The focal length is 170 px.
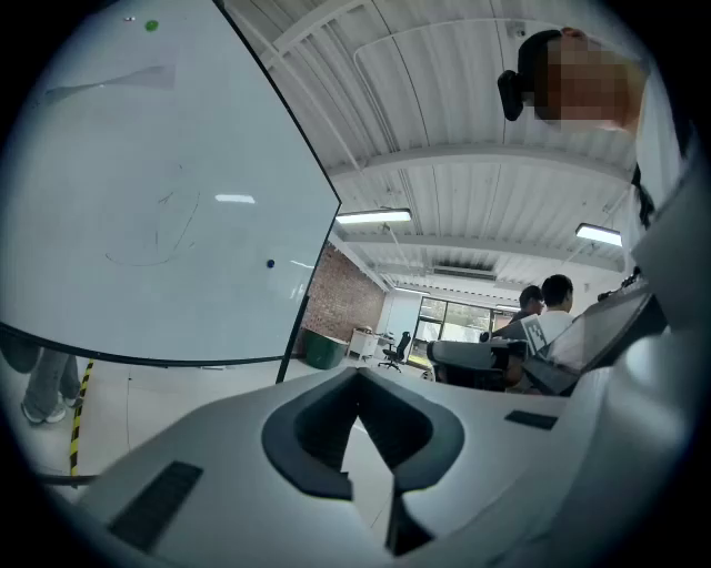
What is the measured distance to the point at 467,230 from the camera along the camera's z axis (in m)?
2.851

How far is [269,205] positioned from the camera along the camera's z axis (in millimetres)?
553

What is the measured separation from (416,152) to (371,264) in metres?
4.463

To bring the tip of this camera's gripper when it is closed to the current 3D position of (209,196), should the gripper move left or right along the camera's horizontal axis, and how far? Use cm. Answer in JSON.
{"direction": "left", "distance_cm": 41.9}

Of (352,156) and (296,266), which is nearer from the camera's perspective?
(296,266)

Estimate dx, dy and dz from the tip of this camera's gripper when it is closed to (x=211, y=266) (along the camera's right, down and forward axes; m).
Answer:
(-0.441, -0.099, 0.301)

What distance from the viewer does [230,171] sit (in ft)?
1.248

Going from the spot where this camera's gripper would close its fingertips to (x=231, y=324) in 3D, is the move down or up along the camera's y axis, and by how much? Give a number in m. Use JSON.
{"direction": "down", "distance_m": 0.097}

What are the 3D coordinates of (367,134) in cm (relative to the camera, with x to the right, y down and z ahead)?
(13.0, -179.3, 165.2)

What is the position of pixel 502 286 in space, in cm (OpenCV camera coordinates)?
(434.0, 14.6, 406.6)

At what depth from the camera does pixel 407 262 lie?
16.068ft

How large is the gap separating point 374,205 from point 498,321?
6.147m

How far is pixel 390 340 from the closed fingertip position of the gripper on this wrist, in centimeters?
687.5

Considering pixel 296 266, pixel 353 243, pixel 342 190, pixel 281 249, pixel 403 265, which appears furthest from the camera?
pixel 403 265

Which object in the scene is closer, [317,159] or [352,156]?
[317,159]

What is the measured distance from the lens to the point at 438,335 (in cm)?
609.0

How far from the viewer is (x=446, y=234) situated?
10.624 ft

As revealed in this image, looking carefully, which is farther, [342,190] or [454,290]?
[454,290]

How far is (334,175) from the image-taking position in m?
2.257

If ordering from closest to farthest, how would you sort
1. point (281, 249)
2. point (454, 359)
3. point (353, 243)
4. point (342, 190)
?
point (454, 359) → point (281, 249) → point (342, 190) → point (353, 243)

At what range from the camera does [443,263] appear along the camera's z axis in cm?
454.5

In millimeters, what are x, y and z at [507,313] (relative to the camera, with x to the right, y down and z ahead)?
(5657, 1189, 5011)

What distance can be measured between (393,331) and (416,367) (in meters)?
1.735

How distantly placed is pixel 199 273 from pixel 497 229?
12.439 feet

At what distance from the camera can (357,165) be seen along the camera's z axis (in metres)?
1.914

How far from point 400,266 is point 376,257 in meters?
0.884

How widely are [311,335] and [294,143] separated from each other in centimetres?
354.7
